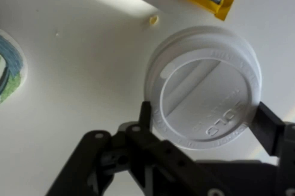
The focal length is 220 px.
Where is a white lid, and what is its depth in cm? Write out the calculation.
Pixel: (205, 94)
Endpoints: (198, 149), (207, 26)
Apparent span = √((207 - 198)² + (149 - 26)²) = 123 px
True span ≈ 9.3 cm
Depth = focal length · true span / apparent span = 220 · 9.3 / 123 = 16.6 cm
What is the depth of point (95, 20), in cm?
16.7
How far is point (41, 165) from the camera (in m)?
0.222
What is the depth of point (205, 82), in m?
0.157
